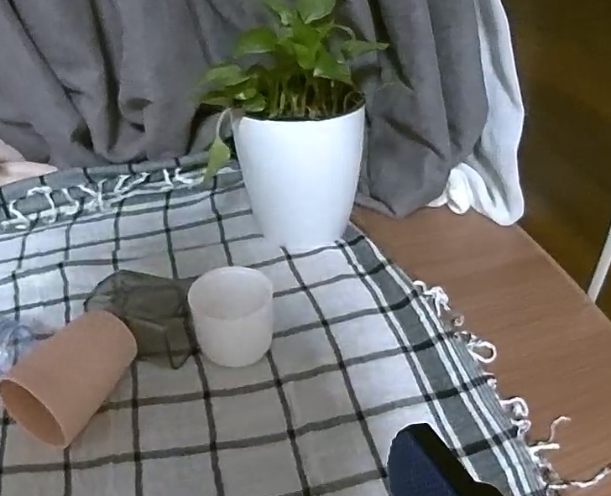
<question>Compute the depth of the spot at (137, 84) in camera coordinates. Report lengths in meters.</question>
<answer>0.552 meters</answer>
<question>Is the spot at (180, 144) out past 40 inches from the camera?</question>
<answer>no</answer>
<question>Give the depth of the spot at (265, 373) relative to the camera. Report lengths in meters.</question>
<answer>0.419 meters</answer>
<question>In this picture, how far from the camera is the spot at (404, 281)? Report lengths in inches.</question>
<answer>19.7 inches</answer>
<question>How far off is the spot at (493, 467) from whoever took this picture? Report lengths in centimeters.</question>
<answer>34.2 centimeters</answer>
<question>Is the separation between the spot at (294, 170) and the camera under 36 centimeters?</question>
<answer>no</answer>
